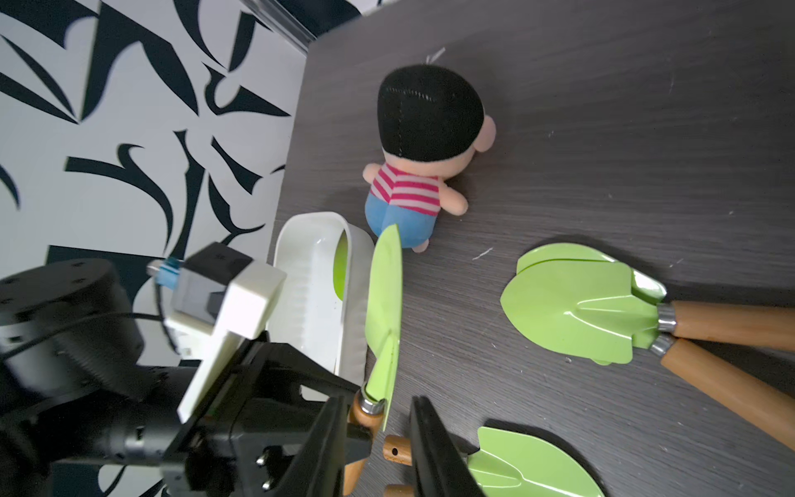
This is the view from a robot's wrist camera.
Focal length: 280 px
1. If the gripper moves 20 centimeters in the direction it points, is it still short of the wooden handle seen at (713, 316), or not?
Nope
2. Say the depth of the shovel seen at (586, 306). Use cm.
About 22.1 centimeters
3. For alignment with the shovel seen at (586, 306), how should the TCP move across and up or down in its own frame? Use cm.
Right: 16.0 centimeters, down: 4.8 centimeters
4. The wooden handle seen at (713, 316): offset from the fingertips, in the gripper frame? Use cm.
Right: 20.6 centimeters, down: 2.5 centimeters, forward: 7.8 centimeters
